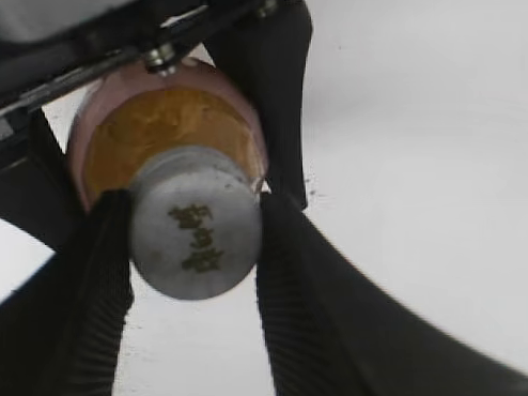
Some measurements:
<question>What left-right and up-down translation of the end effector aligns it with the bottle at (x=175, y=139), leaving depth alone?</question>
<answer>Left by 5 mm; up by 17 mm.</answer>
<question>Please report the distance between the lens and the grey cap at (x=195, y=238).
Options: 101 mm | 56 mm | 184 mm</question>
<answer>101 mm</answer>
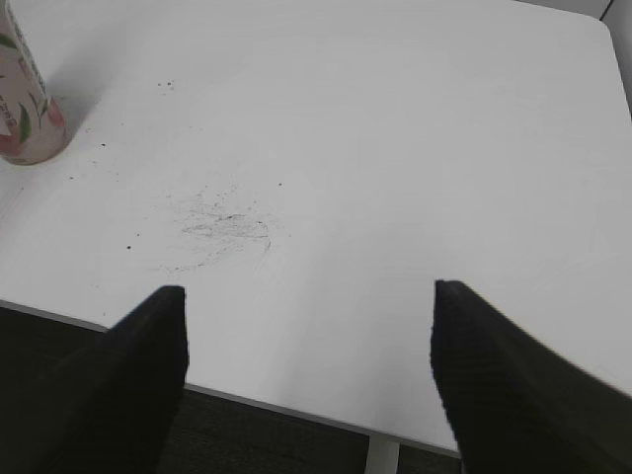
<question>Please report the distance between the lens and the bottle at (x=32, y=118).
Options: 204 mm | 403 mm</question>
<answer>403 mm</answer>
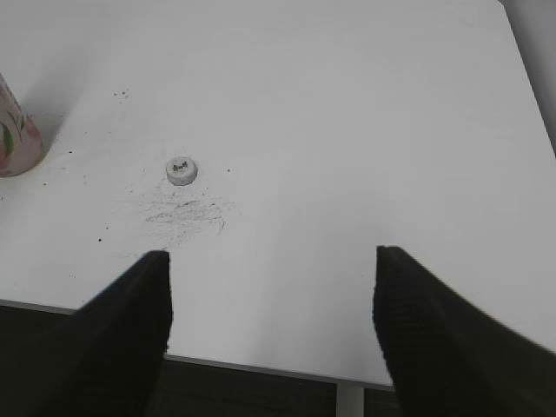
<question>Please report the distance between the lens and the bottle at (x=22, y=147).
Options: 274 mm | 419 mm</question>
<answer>419 mm</answer>
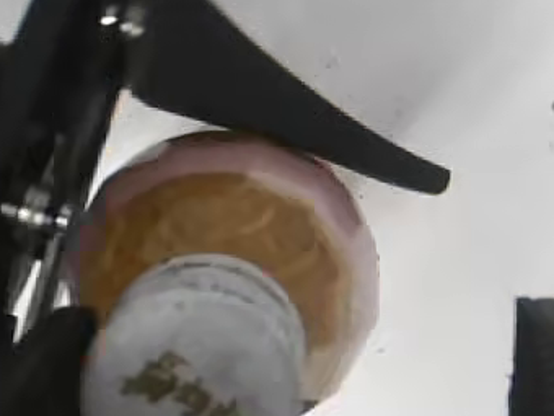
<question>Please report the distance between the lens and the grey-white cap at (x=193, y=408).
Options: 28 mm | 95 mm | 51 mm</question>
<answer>95 mm</answer>
